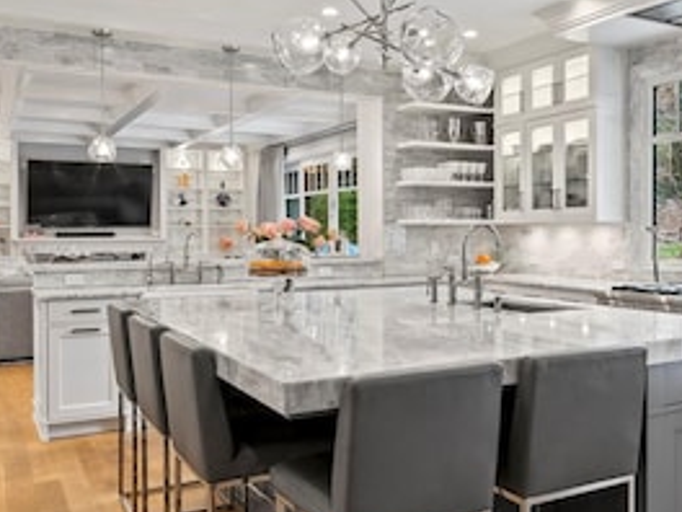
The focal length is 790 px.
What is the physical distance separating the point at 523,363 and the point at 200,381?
2.99 feet

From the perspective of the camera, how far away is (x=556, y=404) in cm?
206

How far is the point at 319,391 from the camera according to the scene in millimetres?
1875

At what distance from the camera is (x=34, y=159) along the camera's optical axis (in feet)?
40.7

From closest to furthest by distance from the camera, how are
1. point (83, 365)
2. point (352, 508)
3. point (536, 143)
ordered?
1. point (352, 508)
2. point (83, 365)
3. point (536, 143)

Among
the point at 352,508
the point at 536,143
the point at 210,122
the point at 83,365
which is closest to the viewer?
the point at 352,508

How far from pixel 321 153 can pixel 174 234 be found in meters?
3.41

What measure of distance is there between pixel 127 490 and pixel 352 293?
1492mm

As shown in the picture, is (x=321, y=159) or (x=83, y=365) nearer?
(x=83, y=365)

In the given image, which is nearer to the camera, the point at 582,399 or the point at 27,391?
the point at 582,399

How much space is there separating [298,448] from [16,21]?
4.01 m

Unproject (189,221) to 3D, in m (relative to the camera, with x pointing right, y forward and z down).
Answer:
(-2.44, 13.49, -0.60)

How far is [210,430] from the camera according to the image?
7.73 feet

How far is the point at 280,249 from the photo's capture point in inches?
146

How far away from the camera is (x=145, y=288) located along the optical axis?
534cm

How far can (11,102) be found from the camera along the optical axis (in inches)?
329

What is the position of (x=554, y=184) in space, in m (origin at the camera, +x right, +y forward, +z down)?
(1.63, 5.84, -0.54)

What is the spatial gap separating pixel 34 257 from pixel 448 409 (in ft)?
29.7

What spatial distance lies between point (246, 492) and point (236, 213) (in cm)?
1045

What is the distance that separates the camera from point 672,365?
2.36m

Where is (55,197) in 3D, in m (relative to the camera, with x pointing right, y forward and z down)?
(-4.19, 12.33, -0.89)

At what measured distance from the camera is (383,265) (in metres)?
6.58

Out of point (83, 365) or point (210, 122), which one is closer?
point (83, 365)
